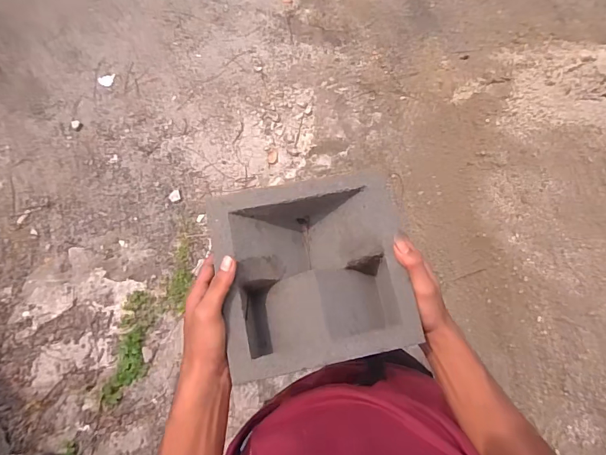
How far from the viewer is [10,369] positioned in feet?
5.07

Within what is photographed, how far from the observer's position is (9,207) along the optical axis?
1.91m

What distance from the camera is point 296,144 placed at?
1865mm

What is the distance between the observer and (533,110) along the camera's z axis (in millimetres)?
1600

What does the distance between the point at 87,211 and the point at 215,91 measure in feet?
2.65

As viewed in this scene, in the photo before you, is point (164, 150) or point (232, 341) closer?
point (232, 341)

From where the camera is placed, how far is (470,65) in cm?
185.9

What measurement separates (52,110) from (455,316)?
206.0cm

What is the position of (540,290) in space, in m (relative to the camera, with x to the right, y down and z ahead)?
(0.740, 0.196, 1.221)

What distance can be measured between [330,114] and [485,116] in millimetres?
678

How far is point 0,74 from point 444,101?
217.5cm

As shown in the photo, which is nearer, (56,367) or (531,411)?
(531,411)

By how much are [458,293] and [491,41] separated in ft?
4.29

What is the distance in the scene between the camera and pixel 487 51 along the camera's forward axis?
188.9cm

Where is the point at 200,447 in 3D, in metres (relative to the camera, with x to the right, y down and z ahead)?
(-0.097, 0.211, 0.404)

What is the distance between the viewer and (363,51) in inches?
80.64

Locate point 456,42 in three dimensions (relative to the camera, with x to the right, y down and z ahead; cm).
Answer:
(76.6, -92.0, 198.1)

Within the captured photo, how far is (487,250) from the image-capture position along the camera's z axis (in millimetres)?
1361

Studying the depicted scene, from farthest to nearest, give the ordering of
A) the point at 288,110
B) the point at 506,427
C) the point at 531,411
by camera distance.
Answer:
the point at 288,110, the point at 531,411, the point at 506,427

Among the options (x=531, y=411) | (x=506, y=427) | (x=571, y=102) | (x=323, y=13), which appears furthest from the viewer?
(x=323, y=13)

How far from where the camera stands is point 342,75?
1997 millimetres

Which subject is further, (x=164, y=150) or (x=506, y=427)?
(x=164, y=150)

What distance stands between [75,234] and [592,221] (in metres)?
1.99
